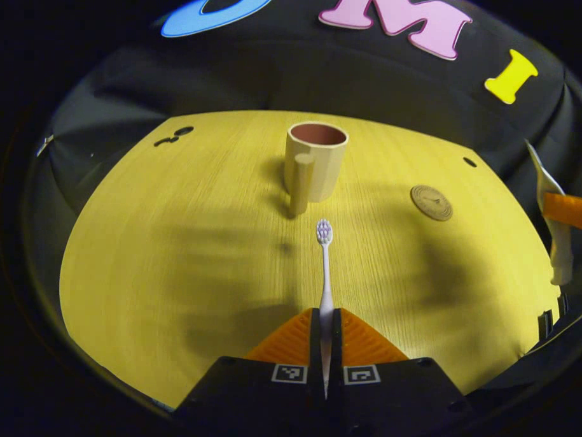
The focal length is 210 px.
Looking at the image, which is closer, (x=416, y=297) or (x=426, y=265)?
(x=416, y=297)

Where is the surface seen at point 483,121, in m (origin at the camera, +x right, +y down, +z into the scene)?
(0.594, -0.375, 0.359)

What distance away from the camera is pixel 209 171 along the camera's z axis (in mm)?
320

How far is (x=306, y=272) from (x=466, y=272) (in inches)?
9.49

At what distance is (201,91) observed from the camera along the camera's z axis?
39.6 centimetres

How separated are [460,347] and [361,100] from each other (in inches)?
23.81

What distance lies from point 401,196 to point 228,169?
29.5 cm

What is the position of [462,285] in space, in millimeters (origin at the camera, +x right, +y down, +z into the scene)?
(235, 108, 197)

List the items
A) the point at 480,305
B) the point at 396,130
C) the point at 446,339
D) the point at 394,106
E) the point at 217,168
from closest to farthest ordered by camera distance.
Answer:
the point at 446,339 < the point at 480,305 < the point at 217,168 < the point at 394,106 < the point at 396,130

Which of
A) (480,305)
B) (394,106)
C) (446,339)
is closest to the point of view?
(446,339)

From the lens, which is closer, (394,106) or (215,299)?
(215,299)

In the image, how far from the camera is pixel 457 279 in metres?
0.203

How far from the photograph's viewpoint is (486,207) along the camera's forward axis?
0.311 metres

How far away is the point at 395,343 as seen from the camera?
0.513 feet

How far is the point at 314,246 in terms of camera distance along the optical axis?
23.7cm

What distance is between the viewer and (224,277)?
205 mm

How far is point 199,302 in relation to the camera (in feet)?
0.604

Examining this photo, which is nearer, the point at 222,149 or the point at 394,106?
the point at 222,149

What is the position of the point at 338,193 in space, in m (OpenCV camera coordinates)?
(0.070, -0.042, 0.298)

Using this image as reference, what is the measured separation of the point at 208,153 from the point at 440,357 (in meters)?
0.509

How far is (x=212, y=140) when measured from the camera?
0.386m

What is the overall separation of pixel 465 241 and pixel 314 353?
1.069ft

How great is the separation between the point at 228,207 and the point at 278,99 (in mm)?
366
